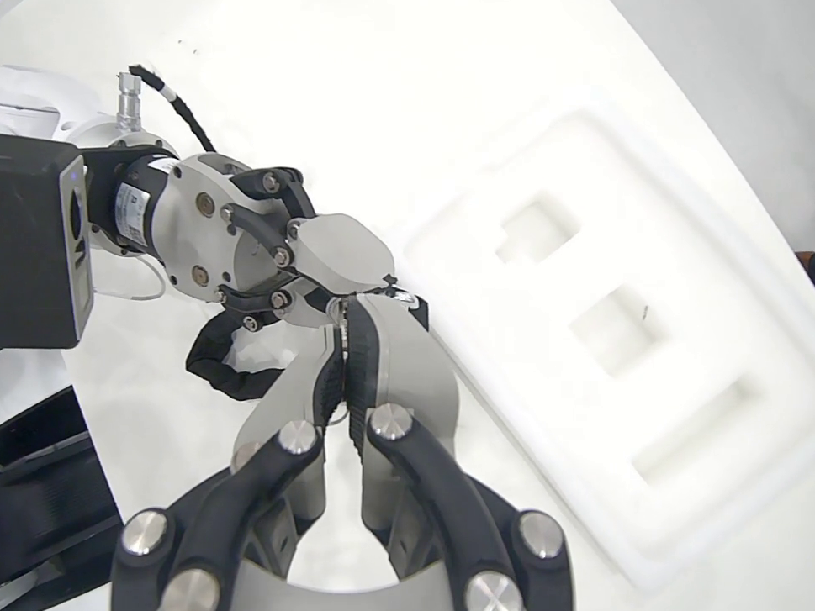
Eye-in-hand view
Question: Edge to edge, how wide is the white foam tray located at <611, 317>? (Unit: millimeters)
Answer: Around 207 millimeters across.

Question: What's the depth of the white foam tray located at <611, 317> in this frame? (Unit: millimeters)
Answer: Its depth is about 271 millimeters.

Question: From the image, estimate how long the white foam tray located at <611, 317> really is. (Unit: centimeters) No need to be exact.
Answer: It's 30 centimeters long.

